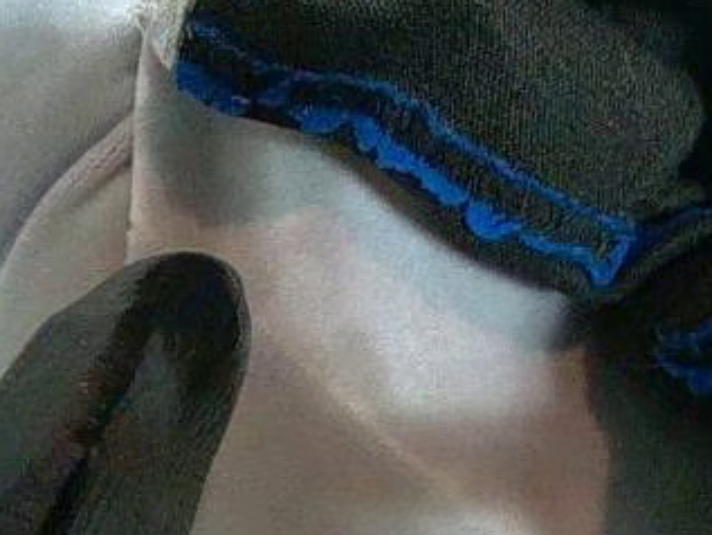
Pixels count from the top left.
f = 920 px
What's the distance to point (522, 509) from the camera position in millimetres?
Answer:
124
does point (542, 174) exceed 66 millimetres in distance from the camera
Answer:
yes
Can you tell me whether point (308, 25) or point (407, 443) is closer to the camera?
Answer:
point (308, 25)
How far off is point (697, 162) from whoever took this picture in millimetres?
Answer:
103
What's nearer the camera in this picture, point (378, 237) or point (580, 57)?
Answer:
point (580, 57)
